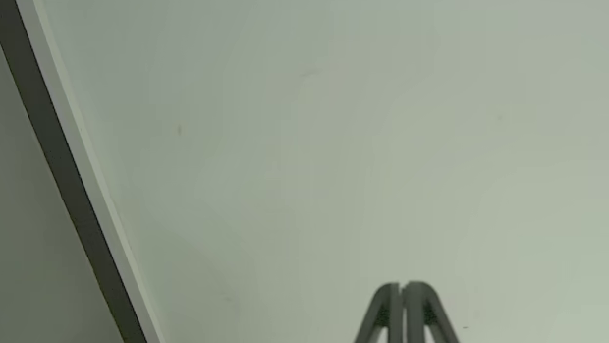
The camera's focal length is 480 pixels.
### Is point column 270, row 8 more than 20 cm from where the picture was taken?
yep

